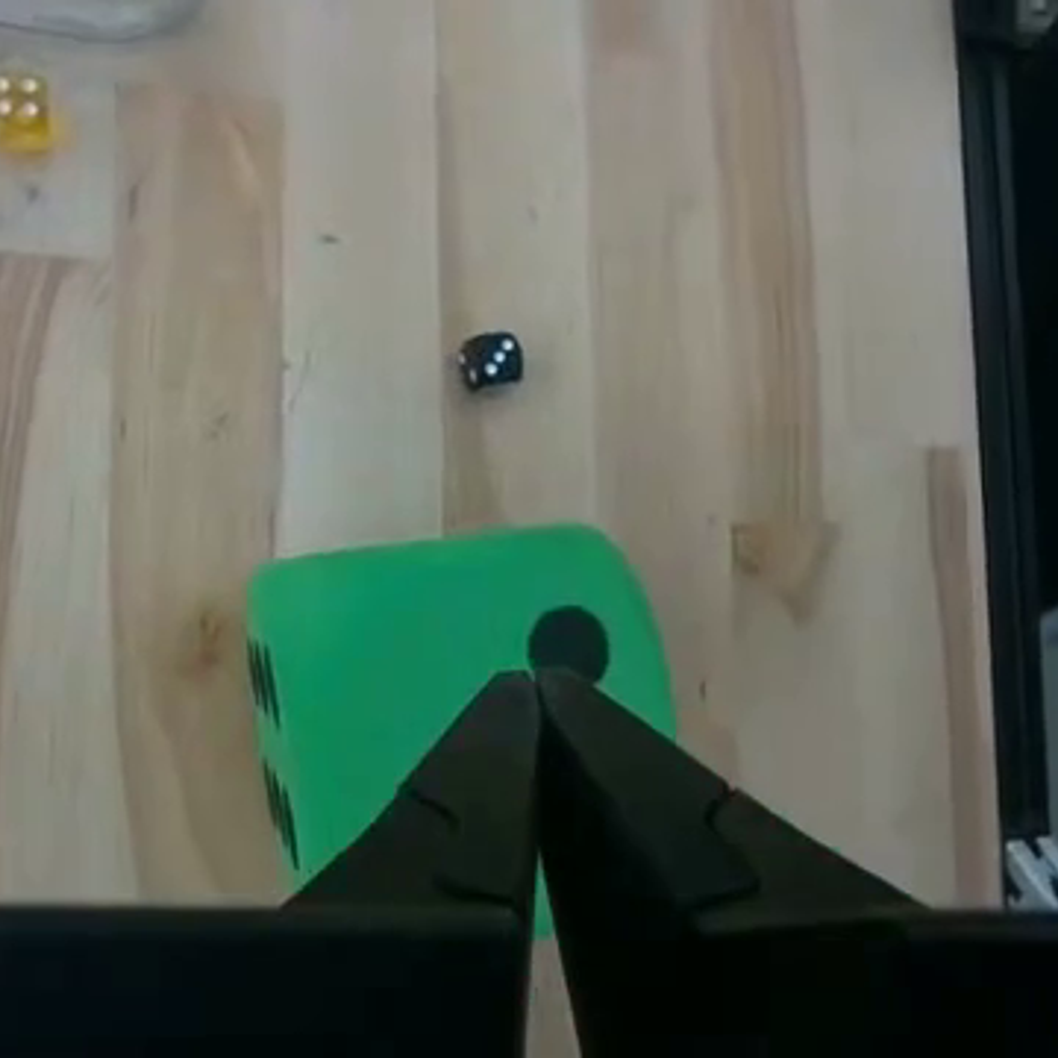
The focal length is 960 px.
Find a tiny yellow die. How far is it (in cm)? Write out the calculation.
Pixel: (19, 113)
Opposite edges: (22, 74), (22, 154)
Span in the image = 154 - 74 = 80 px
True span ≈ 2.1 cm
Distance from the camera = focal length * true span / span in the image = 960 * 2.1 / 80 = 25.2 cm
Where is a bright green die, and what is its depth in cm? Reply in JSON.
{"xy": [392, 627], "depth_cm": 17.7}
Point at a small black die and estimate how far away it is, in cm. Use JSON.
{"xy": [489, 357], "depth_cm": 25.6}
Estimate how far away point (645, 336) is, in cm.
28.3
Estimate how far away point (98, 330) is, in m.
0.24
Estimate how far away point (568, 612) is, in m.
0.18
